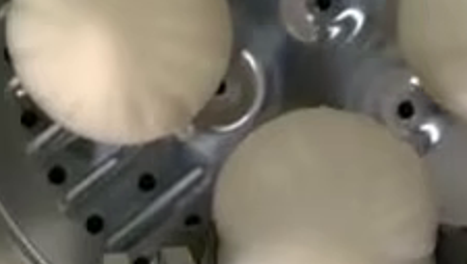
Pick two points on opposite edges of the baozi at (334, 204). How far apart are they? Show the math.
True size ≈ 7.3 cm
Opposite edges: (214, 204), (434, 204)
Size in pixels = 434 - 214 = 220 px
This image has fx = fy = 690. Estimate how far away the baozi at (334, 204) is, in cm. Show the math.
Depth = focal length × true size / size in pixels = 690 × 7.3 / 220 = 22.9 cm
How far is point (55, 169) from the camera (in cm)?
25.6
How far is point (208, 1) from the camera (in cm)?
22.7
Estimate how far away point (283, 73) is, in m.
0.261
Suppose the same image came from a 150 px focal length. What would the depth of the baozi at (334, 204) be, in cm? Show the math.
Depth = focal length × true size / size in pixels = 150 × 7.3 / 220 = 5.0 cm
